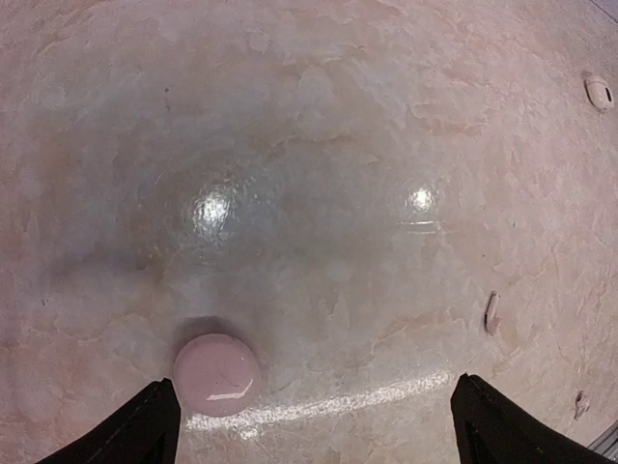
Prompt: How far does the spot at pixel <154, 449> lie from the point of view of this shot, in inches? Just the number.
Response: 3.1

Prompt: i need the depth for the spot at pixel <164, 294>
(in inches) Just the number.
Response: 7.2

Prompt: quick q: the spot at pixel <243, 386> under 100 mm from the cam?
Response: no

